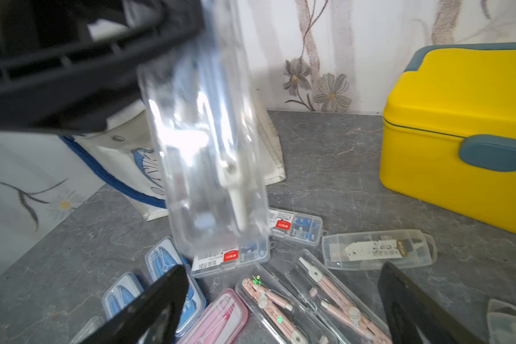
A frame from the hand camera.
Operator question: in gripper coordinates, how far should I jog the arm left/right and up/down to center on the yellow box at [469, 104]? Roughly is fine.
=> The in-plane displacement from the gripper axis to the yellow box at [469, 104] amounts to 19 cm right and 5 cm up.
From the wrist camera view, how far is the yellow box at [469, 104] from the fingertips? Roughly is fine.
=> The separation between the fingertips and the yellow box at [469, 104] measures 24 cm.
